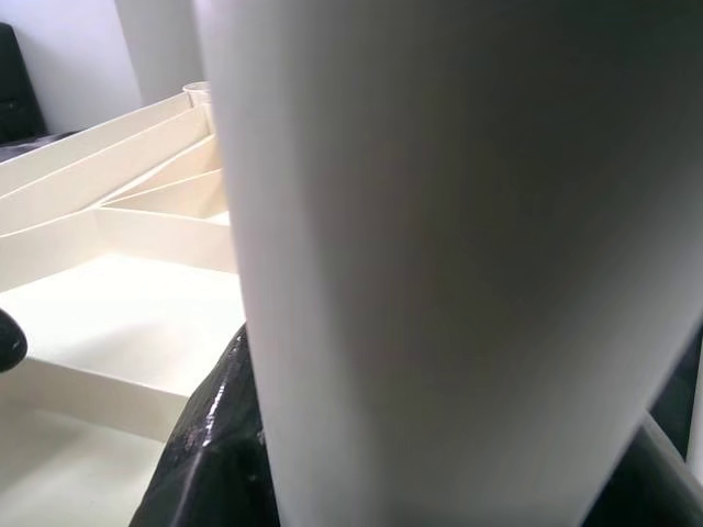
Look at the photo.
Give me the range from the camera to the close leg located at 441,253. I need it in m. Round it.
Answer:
0.04 metres
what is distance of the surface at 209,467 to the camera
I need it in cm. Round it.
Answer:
6 centimetres
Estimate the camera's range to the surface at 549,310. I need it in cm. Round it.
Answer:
4 centimetres
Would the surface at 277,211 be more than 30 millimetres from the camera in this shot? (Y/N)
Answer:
Y
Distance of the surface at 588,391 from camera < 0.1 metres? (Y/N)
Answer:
Y
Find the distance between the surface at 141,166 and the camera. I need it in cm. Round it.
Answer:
36 centimetres
